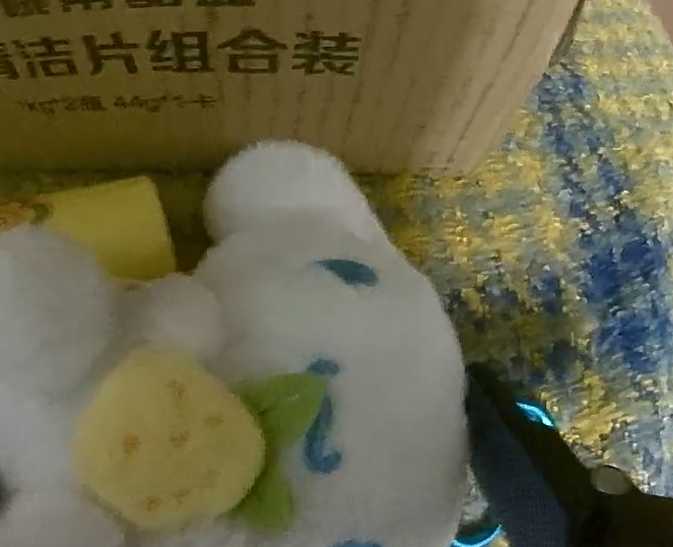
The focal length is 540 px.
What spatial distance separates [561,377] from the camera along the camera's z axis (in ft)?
0.461

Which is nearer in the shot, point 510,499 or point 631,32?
point 510,499

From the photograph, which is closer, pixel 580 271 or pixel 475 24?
pixel 475 24

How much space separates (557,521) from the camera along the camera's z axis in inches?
2.82

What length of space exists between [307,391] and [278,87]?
0.226 feet

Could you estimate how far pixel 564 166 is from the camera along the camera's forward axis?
0.168 metres

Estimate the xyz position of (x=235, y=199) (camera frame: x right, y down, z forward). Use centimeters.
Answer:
(-2.3, -1.7, 12.1)

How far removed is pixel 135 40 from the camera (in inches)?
3.73

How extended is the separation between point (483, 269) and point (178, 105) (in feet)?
0.307

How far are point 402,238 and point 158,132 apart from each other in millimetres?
72

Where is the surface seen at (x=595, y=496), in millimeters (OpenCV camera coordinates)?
(42, 35, 73)

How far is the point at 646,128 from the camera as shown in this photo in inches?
7.11

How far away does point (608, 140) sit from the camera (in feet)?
0.575

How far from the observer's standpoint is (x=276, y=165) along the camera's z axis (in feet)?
0.401

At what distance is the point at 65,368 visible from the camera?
6.6 centimetres

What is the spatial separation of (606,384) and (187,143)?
0.445 feet

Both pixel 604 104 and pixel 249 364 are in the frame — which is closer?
pixel 249 364
